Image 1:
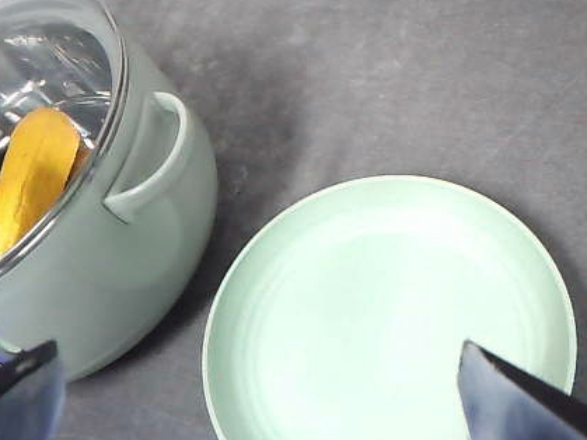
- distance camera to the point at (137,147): 33.4 centimetres.
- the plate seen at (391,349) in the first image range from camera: 35.7 centimetres.
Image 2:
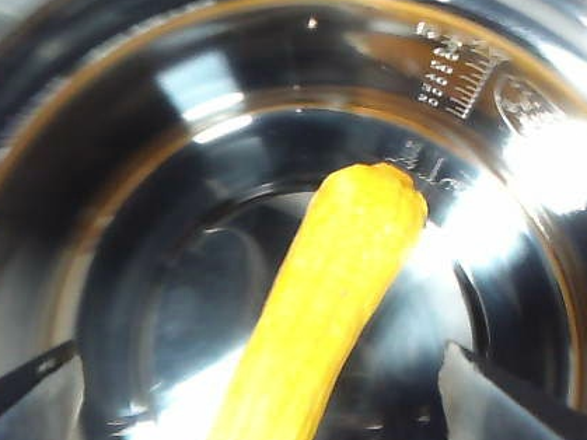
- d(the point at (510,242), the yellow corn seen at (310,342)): 8.7 centimetres.
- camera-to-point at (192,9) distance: 19.6 centimetres.
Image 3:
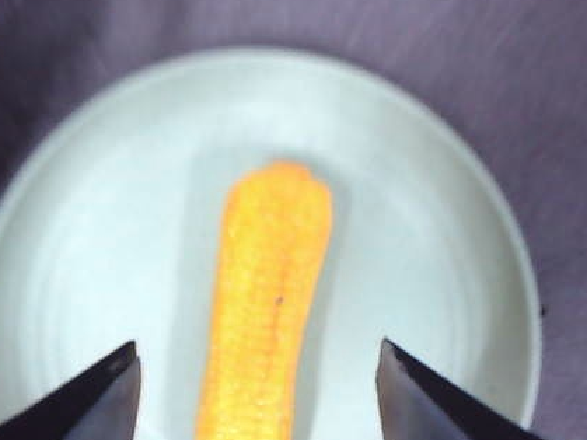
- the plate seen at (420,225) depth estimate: 24.9 centimetres.
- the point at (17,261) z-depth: 22.9 centimetres.
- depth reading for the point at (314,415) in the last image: 24.2 centimetres.
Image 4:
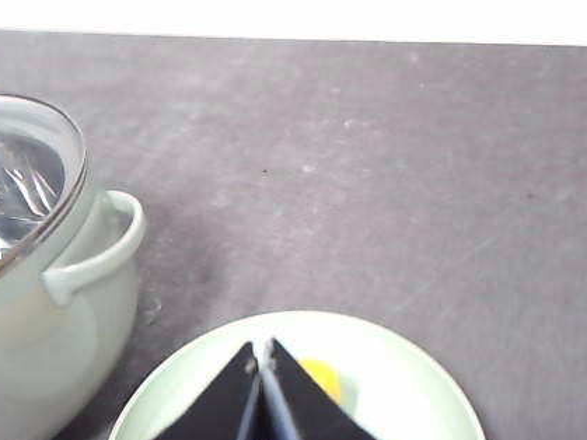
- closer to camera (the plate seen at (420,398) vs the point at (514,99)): The plate seen at (420,398).
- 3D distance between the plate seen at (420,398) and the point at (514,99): 38.0 centimetres.
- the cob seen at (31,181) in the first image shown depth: 41.1 centimetres.
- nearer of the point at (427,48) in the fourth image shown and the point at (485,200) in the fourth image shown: The point at (485,200) in the fourth image shown.
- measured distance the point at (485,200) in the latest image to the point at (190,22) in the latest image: 50.3 centimetres.
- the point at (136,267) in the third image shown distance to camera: 24.5 centimetres.
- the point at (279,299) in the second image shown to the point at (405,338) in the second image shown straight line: 6.5 centimetres.
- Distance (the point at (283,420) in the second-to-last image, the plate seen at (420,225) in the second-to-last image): 9.3 centimetres.
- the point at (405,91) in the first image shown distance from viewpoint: 44.7 centimetres.
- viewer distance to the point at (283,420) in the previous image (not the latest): 20.8 centimetres.
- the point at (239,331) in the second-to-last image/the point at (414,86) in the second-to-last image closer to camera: The point at (239,331) in the second-to-last image.
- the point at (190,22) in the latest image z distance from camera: 84.5 centimetres.
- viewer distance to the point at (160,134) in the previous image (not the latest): 24.3 centimetres.
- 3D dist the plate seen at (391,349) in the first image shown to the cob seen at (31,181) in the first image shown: 25.4 centimetres.
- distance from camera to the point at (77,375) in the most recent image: 34.7 centimetres.
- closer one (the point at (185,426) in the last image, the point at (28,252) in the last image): The point at (185,426) in the last image.
